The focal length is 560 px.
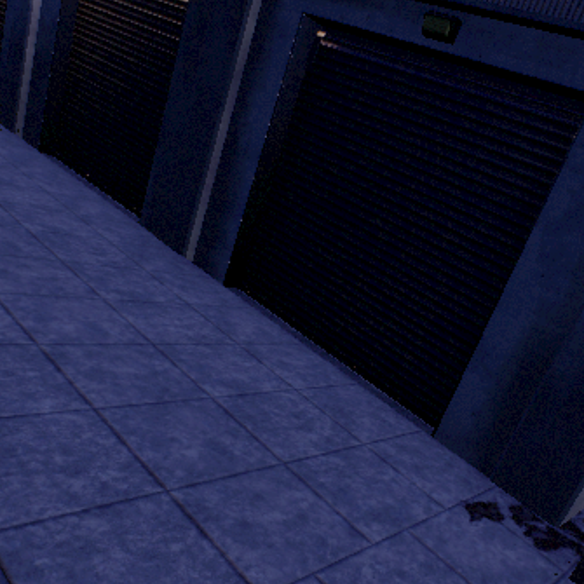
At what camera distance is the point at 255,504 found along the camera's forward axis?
4.61 metres

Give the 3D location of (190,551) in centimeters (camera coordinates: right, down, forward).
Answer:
(-71, 186, 391)

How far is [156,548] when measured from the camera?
3865 mm

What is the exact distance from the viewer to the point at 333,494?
5075 mm

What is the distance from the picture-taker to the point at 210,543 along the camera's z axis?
159 inches

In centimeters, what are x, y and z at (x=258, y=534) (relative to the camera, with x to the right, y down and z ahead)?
(-26, 192, 427)

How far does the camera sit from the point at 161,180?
1204 centimetres

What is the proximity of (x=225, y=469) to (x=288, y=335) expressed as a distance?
4037mm

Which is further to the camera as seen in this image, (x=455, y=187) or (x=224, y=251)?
(x=224, y=251)

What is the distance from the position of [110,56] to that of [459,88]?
9191mm

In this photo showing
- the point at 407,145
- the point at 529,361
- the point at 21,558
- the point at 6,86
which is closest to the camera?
the point at 21,558

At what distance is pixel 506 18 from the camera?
266 inches

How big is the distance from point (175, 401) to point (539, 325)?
4.16 m

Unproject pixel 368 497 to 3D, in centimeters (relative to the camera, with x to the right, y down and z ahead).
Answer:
(74, 202, 518)

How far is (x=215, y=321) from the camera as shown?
843cm

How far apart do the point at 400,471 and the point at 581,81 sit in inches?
187

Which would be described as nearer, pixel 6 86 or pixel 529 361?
pixel 529 361

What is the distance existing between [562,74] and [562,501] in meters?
4.82

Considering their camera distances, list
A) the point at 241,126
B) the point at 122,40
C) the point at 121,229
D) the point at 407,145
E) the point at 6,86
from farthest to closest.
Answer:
the point at 6,86, the point at 122,40, the point at 121,229, the point at 241,126, the point at 407,145

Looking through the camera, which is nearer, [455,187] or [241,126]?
[455,187]

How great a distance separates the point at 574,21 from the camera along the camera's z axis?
19.8 feet

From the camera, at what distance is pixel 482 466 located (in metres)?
6.58

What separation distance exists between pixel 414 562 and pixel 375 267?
4868mm
